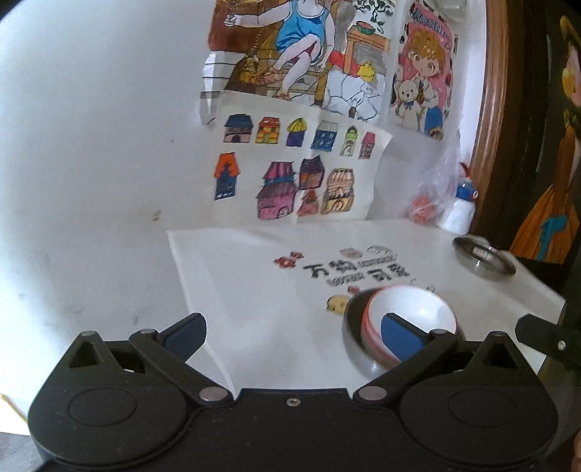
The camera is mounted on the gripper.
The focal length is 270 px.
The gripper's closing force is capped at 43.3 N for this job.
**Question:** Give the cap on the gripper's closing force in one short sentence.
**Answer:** The closing force is capped at 43.3 N.

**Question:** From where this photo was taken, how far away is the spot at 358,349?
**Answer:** 206 millimetres

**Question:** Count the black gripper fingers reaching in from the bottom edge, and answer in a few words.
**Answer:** Two gripper fingers

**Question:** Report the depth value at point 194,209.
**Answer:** 428 millimetres

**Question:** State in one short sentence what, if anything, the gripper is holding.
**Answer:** The gripper isn't visibly holding anything.

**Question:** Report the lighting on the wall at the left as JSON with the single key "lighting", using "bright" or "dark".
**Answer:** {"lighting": "bright"}

